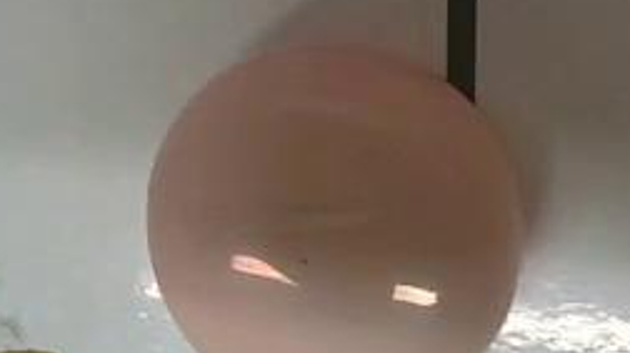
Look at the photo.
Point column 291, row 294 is 2.0 centimeters above the table.
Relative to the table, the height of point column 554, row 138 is 0.0 centimeters.
